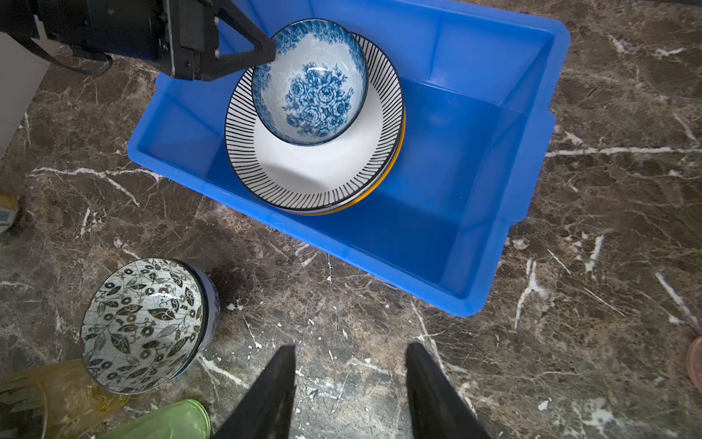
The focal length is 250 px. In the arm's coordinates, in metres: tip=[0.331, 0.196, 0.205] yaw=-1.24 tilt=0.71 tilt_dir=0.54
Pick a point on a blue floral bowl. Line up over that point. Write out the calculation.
Blue floral bowl: pixel (308, 90)
Spot straight below the gripper: (377, 304)
Error right in the image ≈ -0.068 m
Error up in the image ≈ 0.219 m
Image right, in the arm's axes = (cos(yaw), sin(yaw)) = (cos(-1.24), sin(-1.24)) = (0.325, -0.946)
Image up, in the arm's axes = (-sin(yaw), cos(yaw)) = (0.946, 0.325)
Move = error right × image right + error up × image up = -0.068 × (0.325, -0.946) + 0.219 × (0.946, 0.325) = (0.185, 0.136) m
New position = tip + move = (0.331, 0.196) + (0.185, 0.136) = (0.516, 0.332) m
Length of the move = √(0.185² + 0.136²) = 0.230 m
Already lined up (within 0.02 m)? 0.230 ≥ 0.02, so no
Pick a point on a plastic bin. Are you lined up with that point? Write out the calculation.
Plastic bin: pixel (476, 58)
Spot straight below the gripper: (377, 304)
Error right in the image ≈ 0.112 m
Error up in the image ≈ 0.232 m
Image right, in the arm's axes = (cos(yaw), sin(yaw)) = (cos(-1.24), sin(-1.24)) = (0.325, -0.946)
Image up, in the arm's axes = (-sin(yaw), cos(yaw)) = (0.946, 0.325)
Move = error right × image right + error up × image up = 0.112 × (0.325, -0.946) + 0.232 × (0.946, 0.325) = (0.256, -0.031) m
New position = tip + move = (0.331, 0.196) + (0.256, -0.031) = (0.587, 0.165) m
Length of the move = √(0.256² + (-0.031)²) = 0.258 m
Lined up (within 0.02 m)? 0.258 ≥ 0.02, so no
